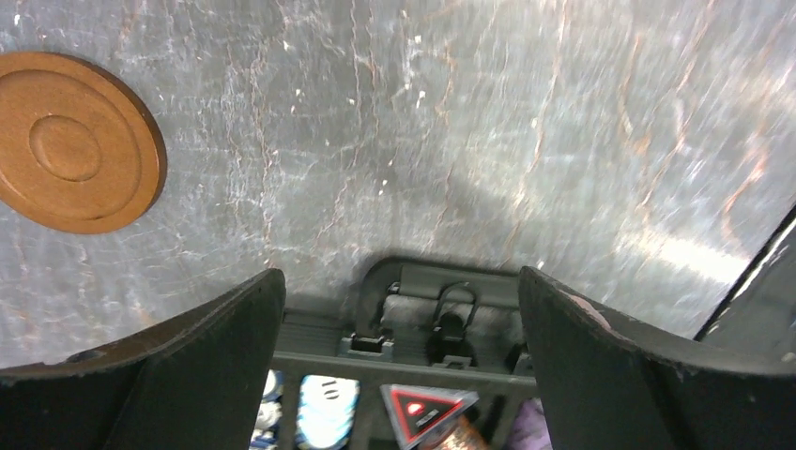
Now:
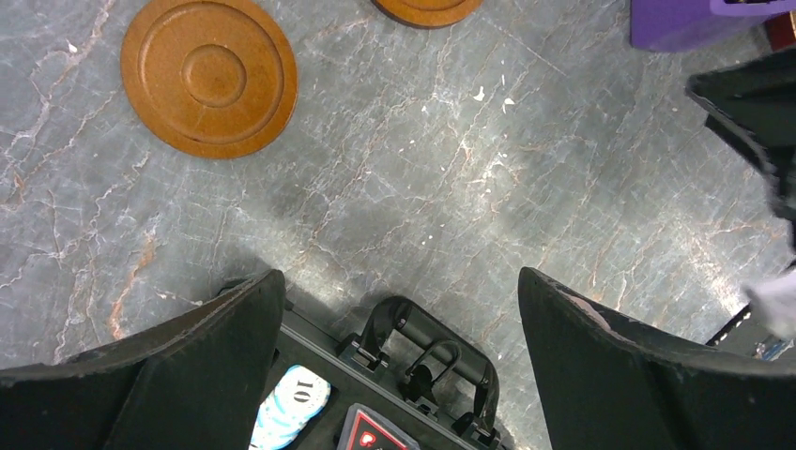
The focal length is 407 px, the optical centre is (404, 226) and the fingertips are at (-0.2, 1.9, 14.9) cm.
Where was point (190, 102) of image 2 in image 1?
[68, 186]
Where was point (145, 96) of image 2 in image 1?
[29, 203]
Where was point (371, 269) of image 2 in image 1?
[343, 244]
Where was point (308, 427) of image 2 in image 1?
[356, 414]
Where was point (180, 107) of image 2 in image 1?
[64, 195]
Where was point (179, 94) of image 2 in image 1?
[54, 184]
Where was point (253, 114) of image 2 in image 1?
[125, 164]
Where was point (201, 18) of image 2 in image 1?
[8, 100]
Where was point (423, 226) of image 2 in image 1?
[370, 175]
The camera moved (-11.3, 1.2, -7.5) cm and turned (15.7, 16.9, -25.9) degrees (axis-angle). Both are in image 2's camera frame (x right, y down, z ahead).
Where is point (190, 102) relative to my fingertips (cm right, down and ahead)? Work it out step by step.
Match in image 1: (68, 186)
Lens distortion: small
With the camera's turn undone = (68, 186) rotated by (-15.7, -16.9, 25.9) degrees = (-126, 81)
Disparity in x = -126 - 190 = -316 px
Pixels from centre = -126 - 404 = -530 px
Depth = (focal length * move right - pixels from centre * move ahead) / disparity = (407 * (-11.3) - (-530) * (-7.5)) / (-316) = (-4599.1 - 3975) / (-316) = -8574.1 / (-316) = 27.1 cm
Right of the camera: about -14.4 cm
Down from the camera: about -8.4 cm
From the fingertips = (right, down, depth) - fingertips = (-14.4, -8.4, 27.1) - (-0.2, 1.9, 14.9) = (-14.2, -10.3, 12.2) cm
Would closing now pinch that exact spot? no
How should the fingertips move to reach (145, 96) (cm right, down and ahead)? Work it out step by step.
Match in image 1: (29, 203)
Lens distortion: small
With the camera's turn undone = (29, 203) rotated by (-15.7, -16.9, 25.9) degrees = (-205, 70)
Disparity in x = -205 - 145 = -350 px
Pixels from centre = -205 - 404 = -609 px
Depth = (focal length * move right - pixels from centre * move ahead) / disparity = (407 * (-11.3) - (-609) * (-7.5)) / (-350) = (-4599.1 - 4567.5) / (-350) = -9166.6 / (-350) = 26.2 cm
Right of the camera: about -16.8 cm
Down from the camera: about -8.5 cm
From the fingertips = (right, down, depth) - fingertips = (-16.8, -8.5, 26.2) - (-0.2, 1.9, 14.9) = (-16.6, -10.4, 11.3) cm
Would closing now pinch that exact spot? no
